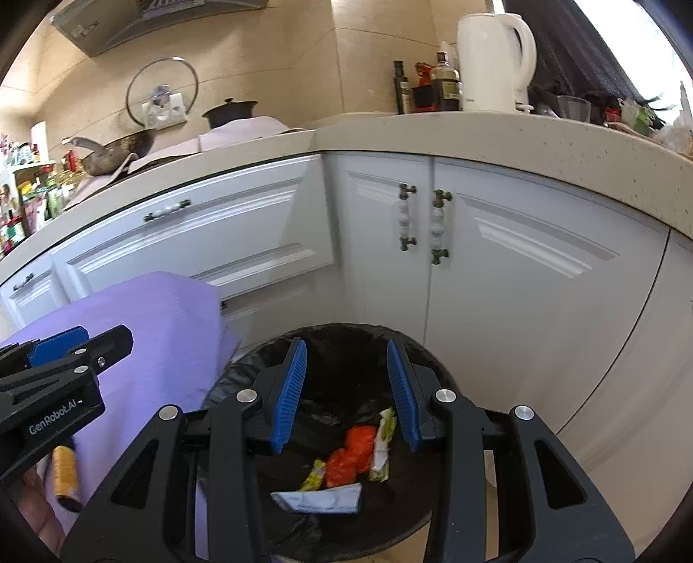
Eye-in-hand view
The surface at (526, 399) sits 31.5 cm from the camera.
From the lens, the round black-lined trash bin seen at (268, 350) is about 32.1 cm away.
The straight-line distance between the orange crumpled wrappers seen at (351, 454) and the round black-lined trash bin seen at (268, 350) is 16.7 cm.
